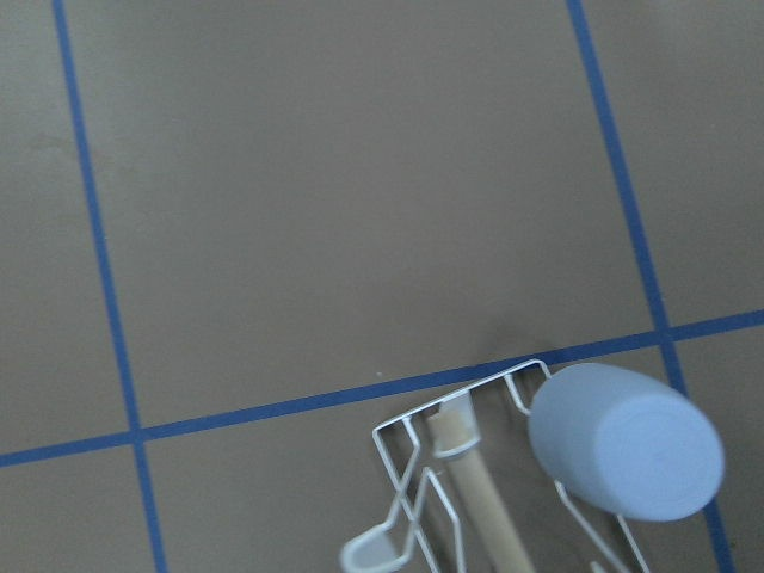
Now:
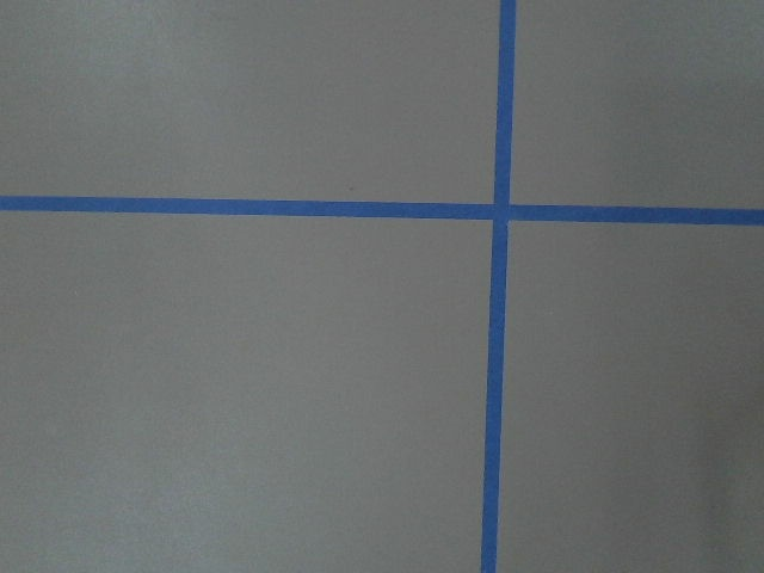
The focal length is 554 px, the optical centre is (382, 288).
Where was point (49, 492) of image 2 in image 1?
out of view
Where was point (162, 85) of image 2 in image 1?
out of view
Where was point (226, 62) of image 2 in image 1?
out of view
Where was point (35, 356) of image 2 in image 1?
out of view
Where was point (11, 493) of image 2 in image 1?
out of view
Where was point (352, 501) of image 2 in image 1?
out of view
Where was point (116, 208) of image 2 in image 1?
out of view
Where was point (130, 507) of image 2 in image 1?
out of view
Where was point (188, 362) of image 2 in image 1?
out of view
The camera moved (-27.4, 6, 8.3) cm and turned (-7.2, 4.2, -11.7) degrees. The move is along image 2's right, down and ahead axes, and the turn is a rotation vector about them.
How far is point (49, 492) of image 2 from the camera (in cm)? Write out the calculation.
Same point in image 1: out of view, so can't triangulate
Depth ≈ 38.5 cm
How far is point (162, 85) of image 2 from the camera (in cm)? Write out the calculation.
Same point in image 1: out of view, so can't triangulate
Depth ≈ 36.8 cm
